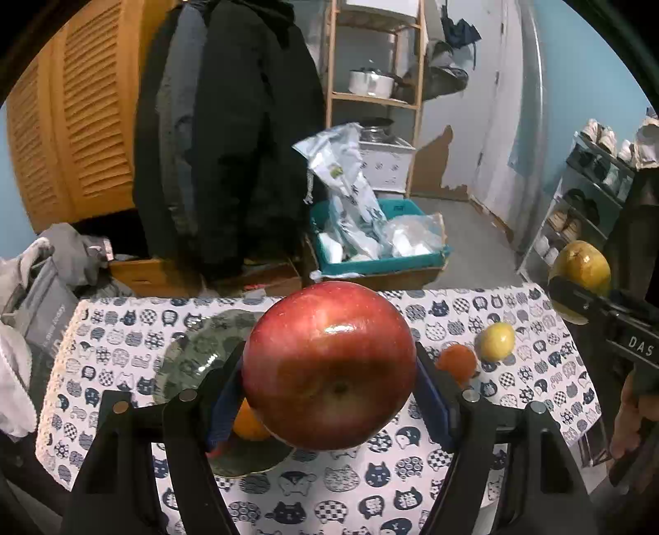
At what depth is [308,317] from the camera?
82mm

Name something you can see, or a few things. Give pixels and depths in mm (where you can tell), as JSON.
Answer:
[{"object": "teal crate", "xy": [383, 264], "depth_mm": 588}, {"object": "clear glass bowl", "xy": [185, 362]}, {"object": "black coat", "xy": [231, 136], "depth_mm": 436}, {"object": "white lidded pot", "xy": [371, 82], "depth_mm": 604}, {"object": "orange", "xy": [247, 424], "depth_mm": 251}, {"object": "red apple", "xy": [330, 366], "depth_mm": 78}]

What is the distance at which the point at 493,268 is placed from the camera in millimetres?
1185

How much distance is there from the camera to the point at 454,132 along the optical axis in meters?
1.39

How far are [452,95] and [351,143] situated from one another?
1.28 metres

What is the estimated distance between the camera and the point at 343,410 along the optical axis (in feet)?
0.26

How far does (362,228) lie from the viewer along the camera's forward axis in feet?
2.09

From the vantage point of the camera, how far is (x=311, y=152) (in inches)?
19.09

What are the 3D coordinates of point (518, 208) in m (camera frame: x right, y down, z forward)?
(1.342, -0.487, 1.355)

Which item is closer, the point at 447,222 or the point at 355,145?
the point at 355,145

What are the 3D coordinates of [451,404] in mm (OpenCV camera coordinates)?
(41, 42, 68)

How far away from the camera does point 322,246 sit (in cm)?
59.5

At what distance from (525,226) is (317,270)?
142.3 centimetres

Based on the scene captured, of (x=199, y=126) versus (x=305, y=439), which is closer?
(x=305, y=439)

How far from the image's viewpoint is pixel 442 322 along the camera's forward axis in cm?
43.7

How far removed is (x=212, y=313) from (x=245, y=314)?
0.216ft

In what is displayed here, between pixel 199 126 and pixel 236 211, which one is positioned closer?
pixel 199 126

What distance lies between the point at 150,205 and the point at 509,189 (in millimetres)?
2013
